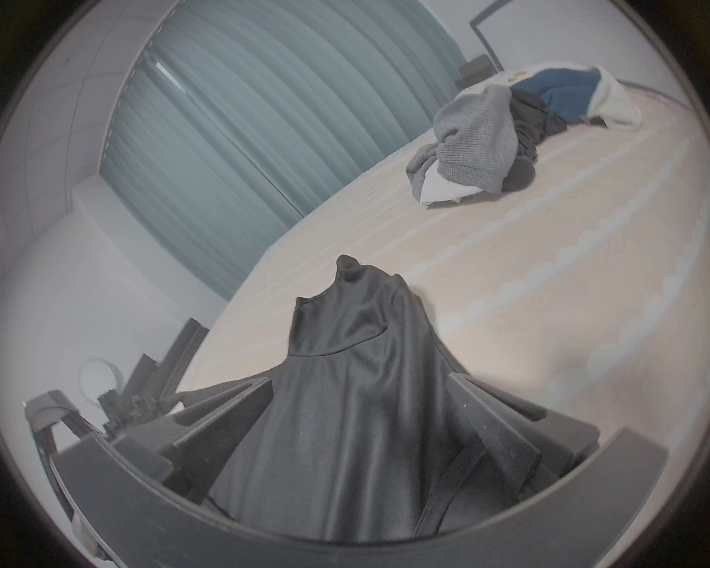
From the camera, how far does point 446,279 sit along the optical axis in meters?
0.173

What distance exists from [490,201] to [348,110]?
4.615 ft

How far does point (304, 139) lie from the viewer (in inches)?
46.76

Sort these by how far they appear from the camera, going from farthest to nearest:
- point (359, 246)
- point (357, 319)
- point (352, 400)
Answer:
point (359, 246), point (357, 319), point (352, 400)

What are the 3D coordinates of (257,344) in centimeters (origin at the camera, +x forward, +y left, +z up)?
(35.7, 19.7, -12.2)

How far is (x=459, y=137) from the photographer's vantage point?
0.560 feet

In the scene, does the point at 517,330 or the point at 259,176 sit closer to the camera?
the point at 517,330

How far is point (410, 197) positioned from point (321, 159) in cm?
125.7

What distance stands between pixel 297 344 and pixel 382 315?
12.6 centimetres

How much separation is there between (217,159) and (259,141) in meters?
0.458

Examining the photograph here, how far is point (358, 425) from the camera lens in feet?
0.380

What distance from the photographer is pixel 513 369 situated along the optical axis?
0.300 ft

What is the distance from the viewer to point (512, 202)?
0.172 m

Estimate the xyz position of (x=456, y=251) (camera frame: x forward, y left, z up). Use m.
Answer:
(0.187, -0.107, 0.035)

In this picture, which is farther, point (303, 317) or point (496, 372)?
point (303, 317)

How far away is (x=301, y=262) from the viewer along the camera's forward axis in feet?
1.757

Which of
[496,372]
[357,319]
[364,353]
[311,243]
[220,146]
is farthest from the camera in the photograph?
[220,146]

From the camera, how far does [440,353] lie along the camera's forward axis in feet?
0.412

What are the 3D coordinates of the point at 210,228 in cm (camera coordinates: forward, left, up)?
(170.1, 152.5, 58.9)

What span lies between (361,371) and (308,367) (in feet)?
0.251

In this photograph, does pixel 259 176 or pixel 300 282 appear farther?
pixel 259 176

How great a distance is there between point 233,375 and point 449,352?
1.358ft

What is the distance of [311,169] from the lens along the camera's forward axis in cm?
133.7
